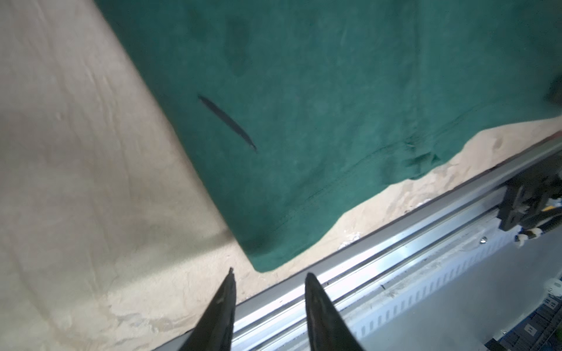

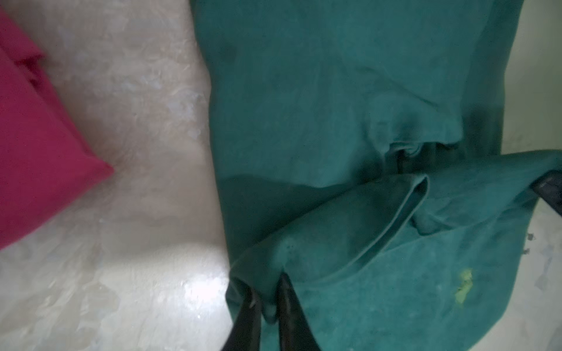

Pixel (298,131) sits 11.4 cm from the camera.
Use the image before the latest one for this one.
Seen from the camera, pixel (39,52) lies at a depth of 6.4 cm.
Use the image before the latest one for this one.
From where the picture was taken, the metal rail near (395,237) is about 17.6 cm away.
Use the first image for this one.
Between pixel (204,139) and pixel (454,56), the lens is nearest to pixel (204,139).
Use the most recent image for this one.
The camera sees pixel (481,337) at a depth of 19.1 cm.
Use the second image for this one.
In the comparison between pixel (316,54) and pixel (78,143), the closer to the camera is pixel (78,143).
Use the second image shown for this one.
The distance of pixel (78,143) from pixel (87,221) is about 4.2 cm.
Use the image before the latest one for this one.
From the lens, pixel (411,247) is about 19.1 cm away.
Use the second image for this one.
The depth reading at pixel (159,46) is 10.3 cm.
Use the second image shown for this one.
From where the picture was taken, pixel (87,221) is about 10.1 cm away.
